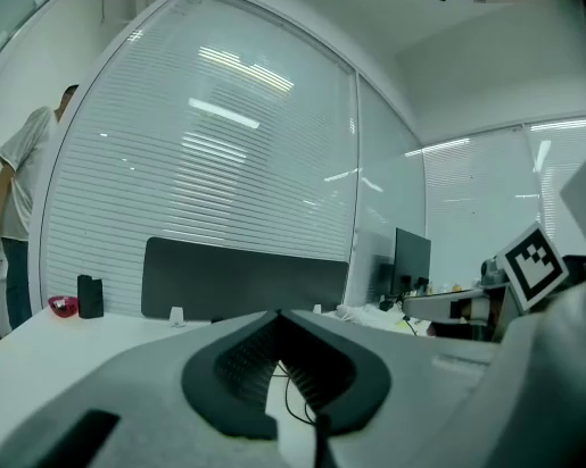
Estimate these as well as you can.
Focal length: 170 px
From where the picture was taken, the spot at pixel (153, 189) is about 0.38 m away.
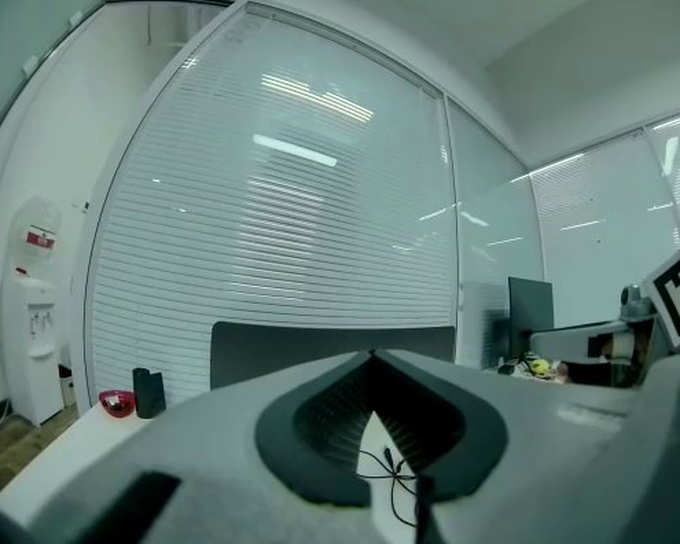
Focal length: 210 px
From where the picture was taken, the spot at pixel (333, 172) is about 0.61 m away.
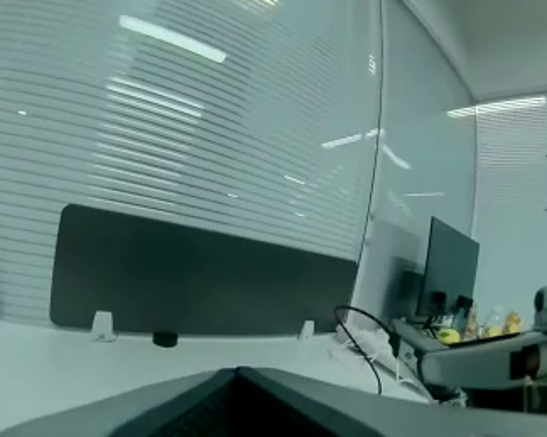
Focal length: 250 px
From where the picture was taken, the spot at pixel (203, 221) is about 0.54 m away.
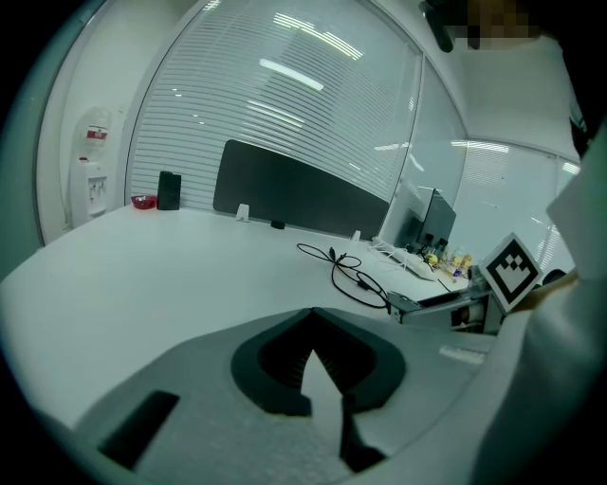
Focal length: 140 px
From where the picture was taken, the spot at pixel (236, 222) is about 0.44 m away.
